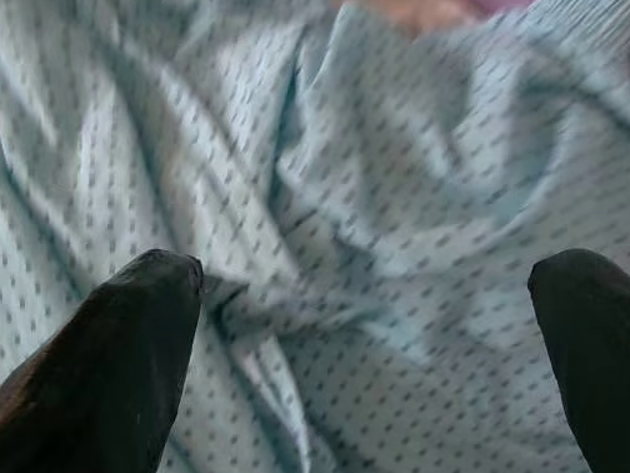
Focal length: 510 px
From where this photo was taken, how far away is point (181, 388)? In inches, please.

I'd say 3.9 in.

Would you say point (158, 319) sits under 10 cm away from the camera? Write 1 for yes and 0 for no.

1

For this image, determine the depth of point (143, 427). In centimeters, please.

Looks like 7.8 cm.

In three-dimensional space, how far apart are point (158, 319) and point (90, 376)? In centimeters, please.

About 2.1 cm apart.

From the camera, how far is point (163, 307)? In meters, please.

Roughly 0.084 m.

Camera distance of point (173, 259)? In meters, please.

I'd say 0.096 m.

